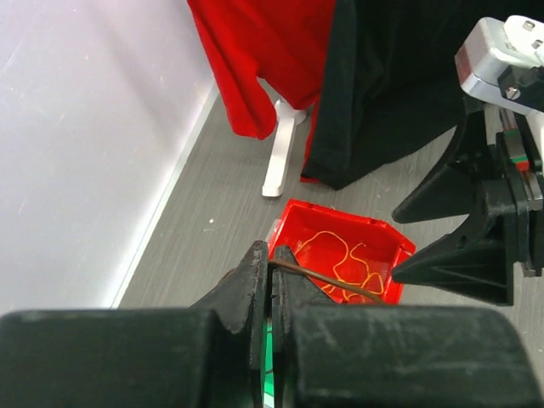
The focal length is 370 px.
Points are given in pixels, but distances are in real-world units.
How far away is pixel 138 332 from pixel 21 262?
55.1 cm

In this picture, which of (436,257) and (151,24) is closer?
(436,257)

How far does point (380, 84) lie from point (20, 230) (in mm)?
498

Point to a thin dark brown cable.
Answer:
(338, 284)

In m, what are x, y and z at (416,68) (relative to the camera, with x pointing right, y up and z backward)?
(0.186, 0.174, -0.470)

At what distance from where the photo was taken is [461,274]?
0.240 metres

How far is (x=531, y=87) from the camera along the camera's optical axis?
0.536 ft

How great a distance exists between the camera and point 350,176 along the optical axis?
0.588 meters

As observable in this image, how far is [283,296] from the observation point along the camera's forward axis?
0.296 ft

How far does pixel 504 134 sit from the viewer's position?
0.203 metres

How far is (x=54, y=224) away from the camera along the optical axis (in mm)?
517

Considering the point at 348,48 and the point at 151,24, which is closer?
the point at 348,48

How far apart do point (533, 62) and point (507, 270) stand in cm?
11.7

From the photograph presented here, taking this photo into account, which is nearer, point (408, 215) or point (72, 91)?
point (408, 215)

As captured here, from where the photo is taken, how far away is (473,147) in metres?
0.246

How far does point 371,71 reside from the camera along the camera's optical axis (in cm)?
43.1

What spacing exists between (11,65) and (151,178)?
0.284m

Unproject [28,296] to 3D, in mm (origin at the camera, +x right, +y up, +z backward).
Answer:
(-330, -125, -496)
